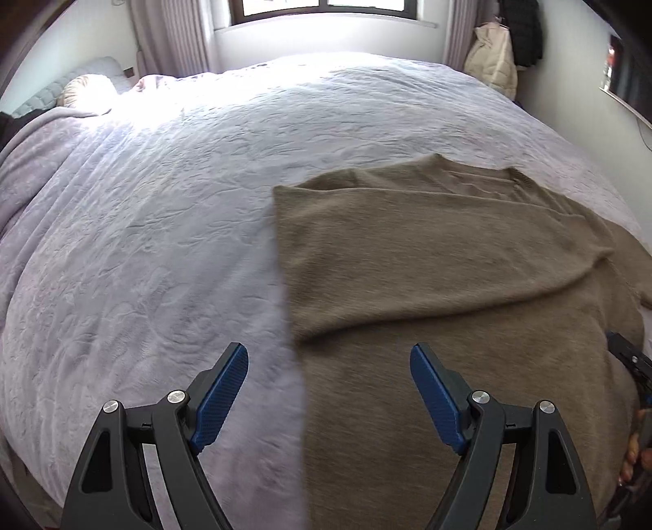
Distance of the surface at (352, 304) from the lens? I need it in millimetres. Around 157 mm.
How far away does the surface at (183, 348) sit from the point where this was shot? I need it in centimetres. The surface at (183, 348) sits about 15.9 cm away.
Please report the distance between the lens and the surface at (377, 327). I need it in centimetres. It's roughly 15.2 cm from the lens.
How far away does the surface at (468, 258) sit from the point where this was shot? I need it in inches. The depth is 7.1 in.
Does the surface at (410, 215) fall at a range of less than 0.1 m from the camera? no
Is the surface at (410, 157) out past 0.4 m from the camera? no
